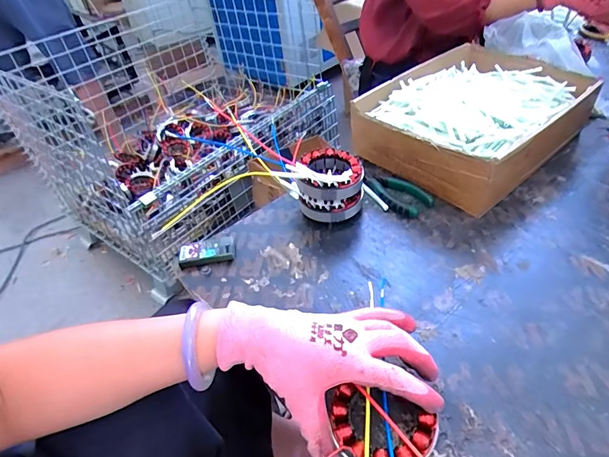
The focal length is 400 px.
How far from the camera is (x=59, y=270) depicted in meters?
1.455

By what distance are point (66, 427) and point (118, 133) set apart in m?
1.382

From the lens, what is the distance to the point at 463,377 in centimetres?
36.8

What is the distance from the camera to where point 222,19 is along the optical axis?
152.8cm

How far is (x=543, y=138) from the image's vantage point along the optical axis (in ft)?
1.671

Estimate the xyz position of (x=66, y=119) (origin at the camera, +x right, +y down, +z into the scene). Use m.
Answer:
(-0.604, -0.278, 1.070)

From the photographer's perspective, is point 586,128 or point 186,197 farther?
point 186,197

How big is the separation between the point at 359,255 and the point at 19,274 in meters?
1.409

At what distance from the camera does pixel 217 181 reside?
1.147 metres

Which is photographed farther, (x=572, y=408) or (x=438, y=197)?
(x=438, y=197)

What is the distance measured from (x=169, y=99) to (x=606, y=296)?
1859 mm

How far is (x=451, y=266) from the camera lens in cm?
46.5

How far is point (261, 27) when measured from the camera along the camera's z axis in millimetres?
1372

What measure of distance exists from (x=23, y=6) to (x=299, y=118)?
0.992 metres

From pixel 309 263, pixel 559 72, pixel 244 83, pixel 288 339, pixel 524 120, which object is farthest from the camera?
pixel 244 83

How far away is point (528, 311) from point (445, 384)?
0.128m

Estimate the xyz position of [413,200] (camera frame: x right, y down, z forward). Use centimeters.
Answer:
(15.4, -3.9, 55.7)

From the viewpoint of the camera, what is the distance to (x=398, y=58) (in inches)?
38.99

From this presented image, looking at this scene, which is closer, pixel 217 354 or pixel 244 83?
pixel 217 354

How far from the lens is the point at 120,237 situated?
4.019 feet

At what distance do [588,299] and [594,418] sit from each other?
13.2 cm

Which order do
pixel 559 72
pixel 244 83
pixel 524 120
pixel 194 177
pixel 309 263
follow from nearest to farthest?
pixel 309 263, pixel 524 120, pixel 559 72, pixel 194 177, pixel 244 83

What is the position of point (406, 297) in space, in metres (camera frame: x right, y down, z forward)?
(0.113, 0.077, 0.441)
